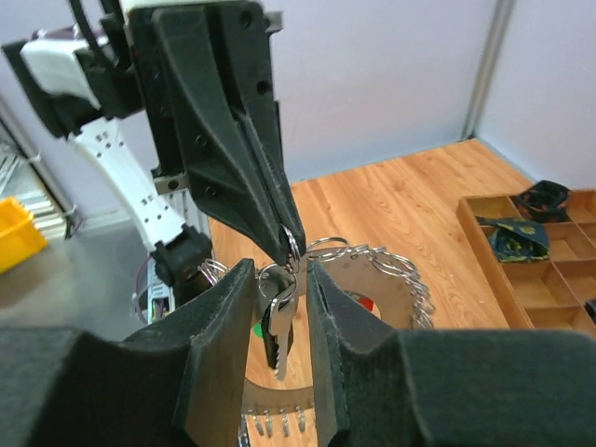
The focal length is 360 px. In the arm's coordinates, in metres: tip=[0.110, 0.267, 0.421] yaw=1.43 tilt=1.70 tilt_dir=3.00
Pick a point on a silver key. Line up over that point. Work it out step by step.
Silver key: pixel (284, 304)
Spot straight below the gripper: (283, 300)
Error right in the picture ~ 0.001 m
Error up in the picture ~ 0.000 m
Picture right, in the arm's axes = (cos(yaw), sin(yaw)) = (cos(1.43), sin(1.43)) = (0.140, 0.990)
Picture up, in the arm's axes = (-sin(yaw), cos(yaw)) = (-0.990, 0.140)
Move = error right * picture right + error up * picture up = 0.001 * (0.140, 0.990) + 0.000 * (-0.990, 0.140) = (0.000, 0.001) m
Target = tip + move = (0.110, 0.267) + (0.000, 0.001) = (0.110, 0.268) m
Length of the move = sqrt(0.000**2 + 0.001**2) = 0.001 m
Lined up already (within 0.02 m)? 0.001 < 0.02, so yes
